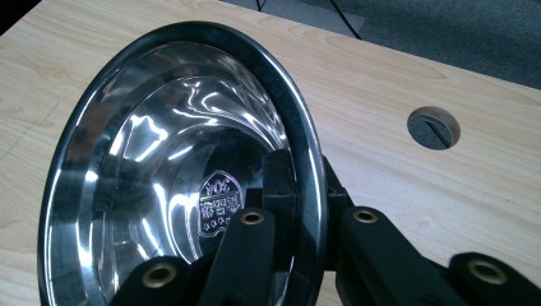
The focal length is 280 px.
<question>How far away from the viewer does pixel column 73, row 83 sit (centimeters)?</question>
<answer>The depth is 33.1 centimeters.</answer>
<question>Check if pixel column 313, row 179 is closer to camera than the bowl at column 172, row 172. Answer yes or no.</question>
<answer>yes</answer>
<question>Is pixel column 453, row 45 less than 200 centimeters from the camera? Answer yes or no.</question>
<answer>yes</answer>
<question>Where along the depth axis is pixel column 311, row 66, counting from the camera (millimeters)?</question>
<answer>Close to 314 millimeters.</answer>
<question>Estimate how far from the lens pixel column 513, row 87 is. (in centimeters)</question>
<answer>Pixel column 513, row 87 sits about 28.5 centimeters away.</answer>
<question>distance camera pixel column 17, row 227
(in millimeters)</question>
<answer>About 263 millimeters from the camera.</answer>
